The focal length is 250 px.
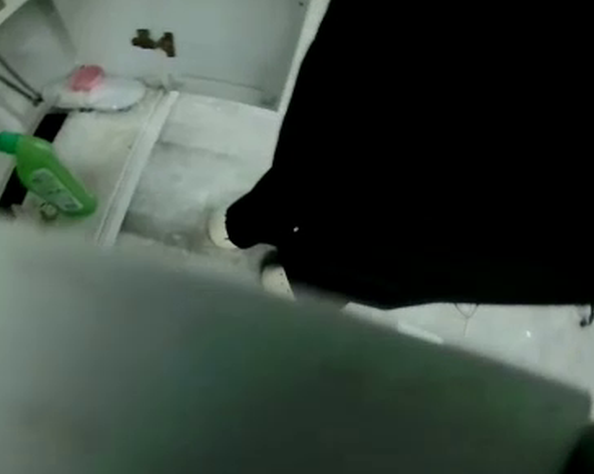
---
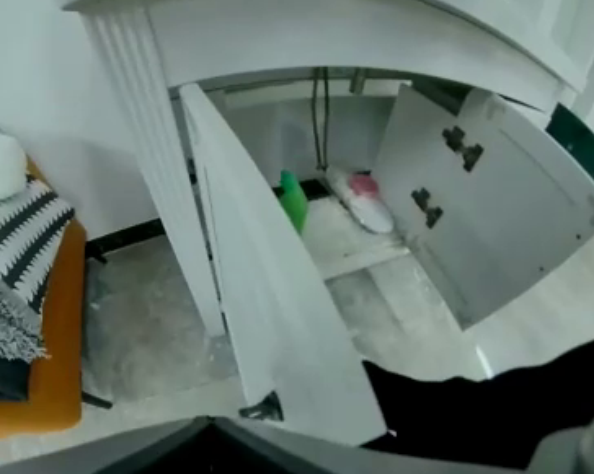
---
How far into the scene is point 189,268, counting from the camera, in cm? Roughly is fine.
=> It's about 39 cm away.
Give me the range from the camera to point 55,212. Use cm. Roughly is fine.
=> Looks like 40 cm.
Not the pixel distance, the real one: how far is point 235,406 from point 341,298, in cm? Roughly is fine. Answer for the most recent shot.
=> roughly 49 cm
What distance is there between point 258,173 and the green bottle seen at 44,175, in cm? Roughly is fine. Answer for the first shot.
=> It's about 59 cm.
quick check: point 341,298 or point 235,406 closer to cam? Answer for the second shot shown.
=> That would be point 235,406.
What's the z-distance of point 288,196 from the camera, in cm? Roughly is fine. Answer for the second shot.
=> 49 cm from the camera.
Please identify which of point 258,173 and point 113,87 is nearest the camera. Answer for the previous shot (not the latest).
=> Point 113,87 is closer.
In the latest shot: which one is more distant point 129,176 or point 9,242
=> point 129,176
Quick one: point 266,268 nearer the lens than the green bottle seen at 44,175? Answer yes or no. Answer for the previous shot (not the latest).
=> No.
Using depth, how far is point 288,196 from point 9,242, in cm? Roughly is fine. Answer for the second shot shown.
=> Roughly 54 cm.
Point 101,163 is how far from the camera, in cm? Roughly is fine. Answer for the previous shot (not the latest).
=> 43 cm, roughly.
